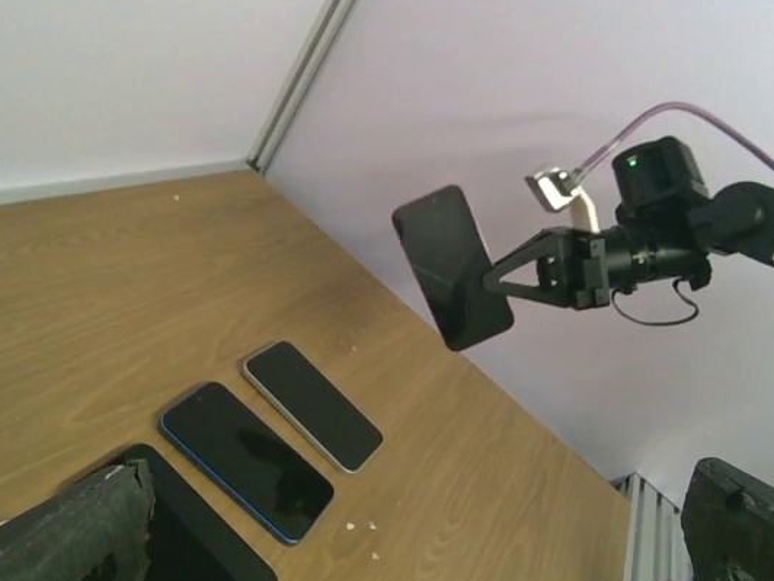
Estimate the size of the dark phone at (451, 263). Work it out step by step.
True span ≈ 14.2 cm
Endpoints: (423, 197), (483, 340)
Span in the image = √((483 − 423)² + (340 − 197)²) = 155 px
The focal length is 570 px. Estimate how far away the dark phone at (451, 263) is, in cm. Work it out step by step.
Distance = focal length × true span ÷ span in the image = 570 × 14.2 ÷ 155 = 52.2 cm
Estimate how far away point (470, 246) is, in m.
0.524
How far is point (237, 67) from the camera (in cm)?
70.9
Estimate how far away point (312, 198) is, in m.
0.875
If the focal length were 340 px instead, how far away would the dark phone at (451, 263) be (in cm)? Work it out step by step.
Distance = focal length × true span ÷ span in the image = 340 × 14.2 ÷ 155 = 31.1 cm
